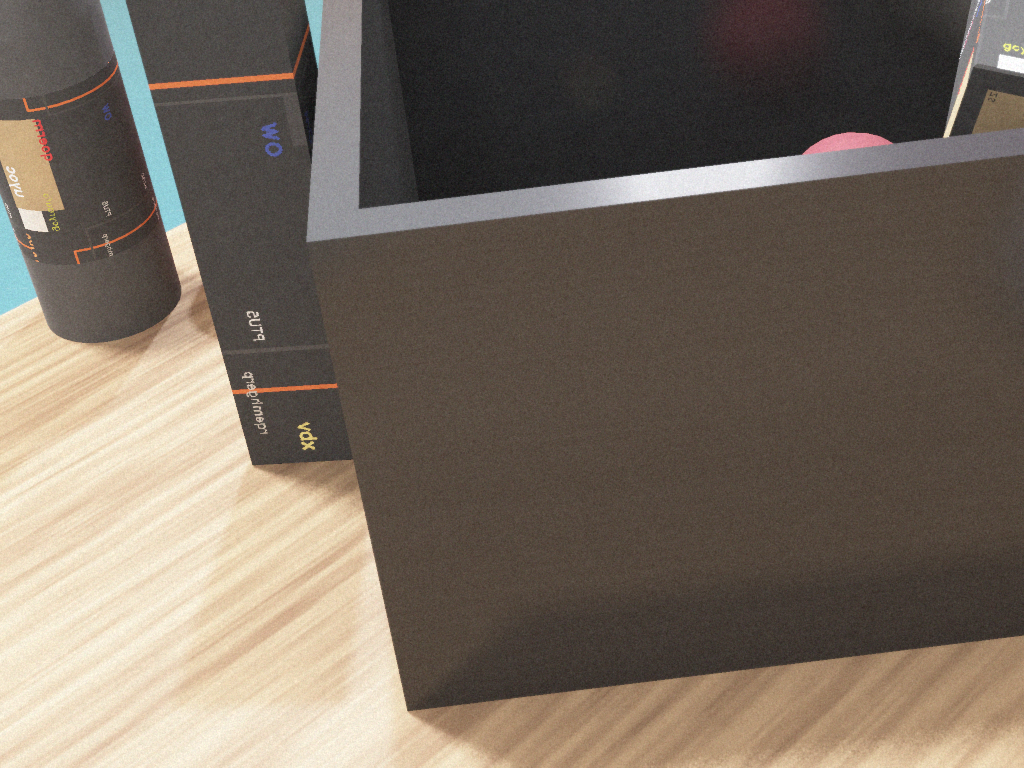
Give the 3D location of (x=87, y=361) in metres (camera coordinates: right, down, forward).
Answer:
(-0.178, -0.009, 0.607)

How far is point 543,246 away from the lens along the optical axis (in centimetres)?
34.4

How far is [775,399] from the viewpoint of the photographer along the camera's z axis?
37.8cm

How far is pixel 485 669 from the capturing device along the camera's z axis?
434 millimetres

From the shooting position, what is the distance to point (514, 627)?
0.423 metres

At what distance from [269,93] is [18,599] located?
0.197 m

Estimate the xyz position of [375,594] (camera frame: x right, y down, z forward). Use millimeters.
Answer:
(-46, 71, 484)

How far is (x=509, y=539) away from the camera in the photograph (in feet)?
1.318

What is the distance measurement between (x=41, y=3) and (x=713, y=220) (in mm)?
309

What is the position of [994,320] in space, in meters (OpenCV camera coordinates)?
(0.123, -0.016, 0.368)

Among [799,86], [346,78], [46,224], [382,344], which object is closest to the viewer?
[382,344]

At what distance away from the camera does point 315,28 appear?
317.8cm

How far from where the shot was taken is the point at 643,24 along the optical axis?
24.39 inches

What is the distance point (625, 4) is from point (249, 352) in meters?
0.231

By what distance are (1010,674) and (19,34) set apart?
408 millimetres

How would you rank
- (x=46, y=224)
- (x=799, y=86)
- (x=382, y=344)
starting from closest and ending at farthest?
(x=382, y=344) < (x=46, y=224) < (x=799, y=86)

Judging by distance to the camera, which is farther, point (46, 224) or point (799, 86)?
point (799, 86)

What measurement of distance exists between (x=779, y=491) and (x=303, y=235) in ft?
0.597

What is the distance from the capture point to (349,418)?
37.1 cm

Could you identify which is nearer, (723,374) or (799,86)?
(723,374)

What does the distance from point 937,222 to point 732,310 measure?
53 millimetres

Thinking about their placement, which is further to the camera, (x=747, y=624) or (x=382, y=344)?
(x=747, y=624)

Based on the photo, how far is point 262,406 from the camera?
0.524 m
